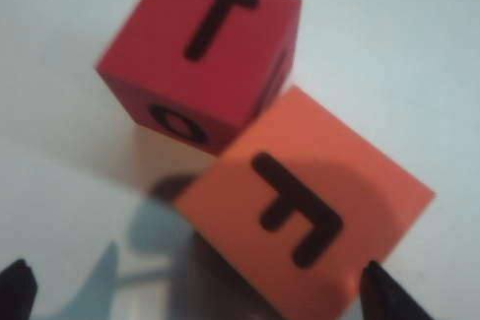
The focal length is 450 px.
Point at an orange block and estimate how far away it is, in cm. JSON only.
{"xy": [301, 203], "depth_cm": 12.2}
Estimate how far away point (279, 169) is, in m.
0.13
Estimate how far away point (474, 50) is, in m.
0.20
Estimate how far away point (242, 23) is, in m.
0.15
